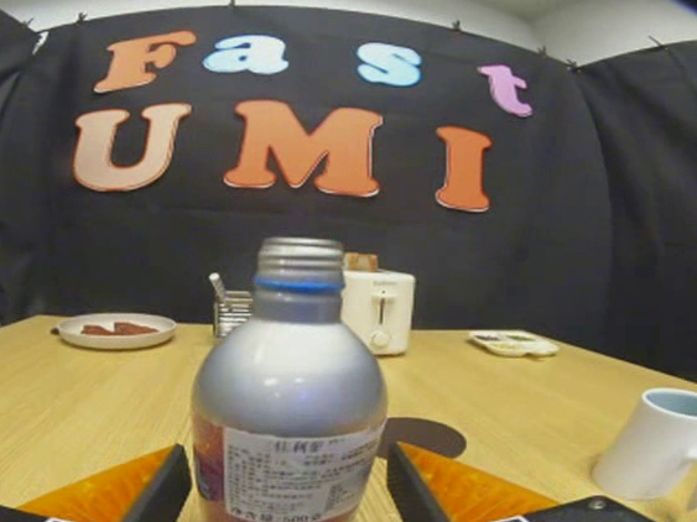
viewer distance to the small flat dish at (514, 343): 770mm
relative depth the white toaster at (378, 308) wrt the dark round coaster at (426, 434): 325mm
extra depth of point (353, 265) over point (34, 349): 292mm
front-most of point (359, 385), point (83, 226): point (359, 385)
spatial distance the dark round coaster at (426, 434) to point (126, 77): 1164mm
